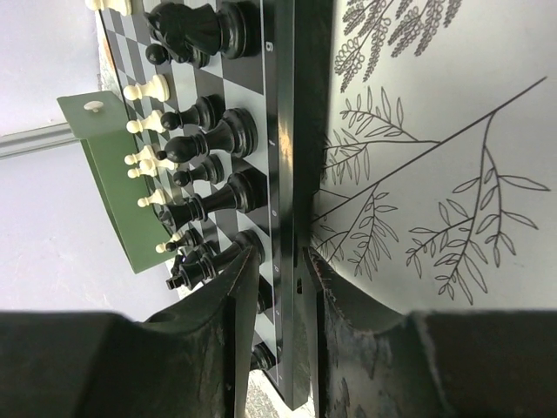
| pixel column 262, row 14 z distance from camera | 10.5 centimeters. |
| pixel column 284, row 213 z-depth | 13.8 centimeters. |
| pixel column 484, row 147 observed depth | 7.9 centimeters. |
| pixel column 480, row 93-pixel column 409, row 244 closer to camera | Pixel column 480, row 93. |
